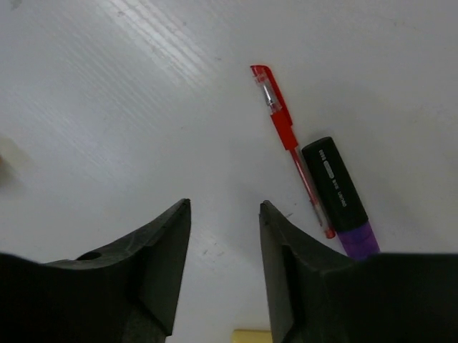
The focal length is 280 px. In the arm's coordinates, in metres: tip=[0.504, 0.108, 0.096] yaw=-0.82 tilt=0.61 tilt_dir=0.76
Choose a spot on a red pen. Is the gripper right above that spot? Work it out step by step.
Red pen: at (290, 136)
Where the gripper would land: (229, 168)
Error right in the picture: about 0.046 m
Error up in the picture: about 0.027 m
Picture right, in the arm's axes = (cos(yaw), sin(yaw)) = (cos(-0.82), sin(-0.82)) = (0.682, -0.731)
Picture up, in the arm's axes = (-sin(yaw), cos(yaw)) = (0.731, 0.682)
Move = error right * picture right + error up * picture up = 0.046 * (0.682, -0.731) + 0.027 * (0.731, 0.682) = (0.051, -0.015) m
Goal = tip + move = (0.504, 0.108) + (0.051, -0.015) = (0.555, 0.093) m
Length of the move = sqrt(0.051^2 + (-0.015)^2) = 0.053 m
Lined up (within 0.02 m)? 0.053 >= 0.02, so no
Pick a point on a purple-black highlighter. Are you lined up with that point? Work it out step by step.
Purple-black highlighter: at (340, 193)
Where the gripper would land: (229, 168)
Error right in the picture: about 0.084 m
Error up in the picture: about -0.014 m
Picture right, in the arm's axes = (cos(yaw), sin(yaw)) = (cos(-0.82), sin(-0.82)) = (0.682, -0.731)
Picture up, in the arm's axes = (-sin(yaw), cos(yaw)) = (0.731, 0.682)
Move = error right * picture right + error up * picture up = 0.084 * (0.682, -0.731) + (-0.014) * (0.731, 0.682) = (0.047, -0.071) m
Goal = tip + move = (0.504, 0.108) + (0.047, -0.071) = (0.551, 0.037) m
Length of the move = sqrt(0.047^2 + (-0.071)^2) = 0.085 m
Lined up (within 0.02 m)? 0.085 >= 0.02, so no
